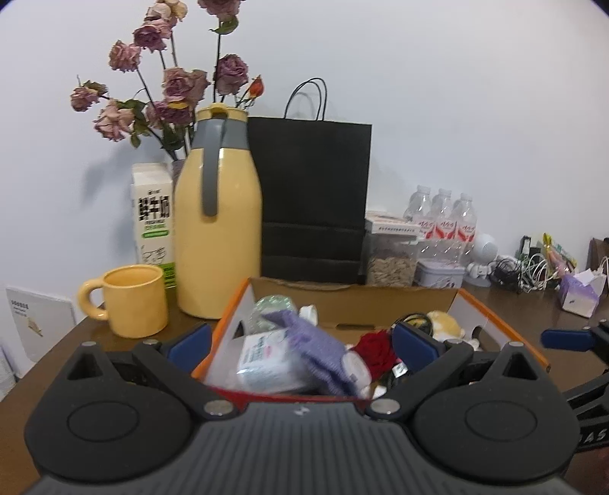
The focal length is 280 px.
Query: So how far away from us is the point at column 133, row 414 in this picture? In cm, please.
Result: Close to 4.9cm.
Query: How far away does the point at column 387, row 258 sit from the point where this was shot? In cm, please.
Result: Its depth is about 53.8cm.
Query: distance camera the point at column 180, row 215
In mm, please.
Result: Somewhere near 378mm.
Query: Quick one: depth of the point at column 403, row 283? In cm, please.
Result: Estimated at 54.3cm.
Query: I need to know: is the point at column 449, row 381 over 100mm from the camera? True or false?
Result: false
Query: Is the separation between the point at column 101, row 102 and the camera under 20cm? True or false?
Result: false
